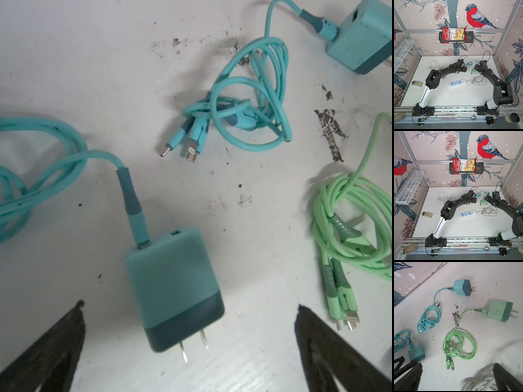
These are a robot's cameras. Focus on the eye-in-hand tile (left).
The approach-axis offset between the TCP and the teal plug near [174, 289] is 0.5 inches.
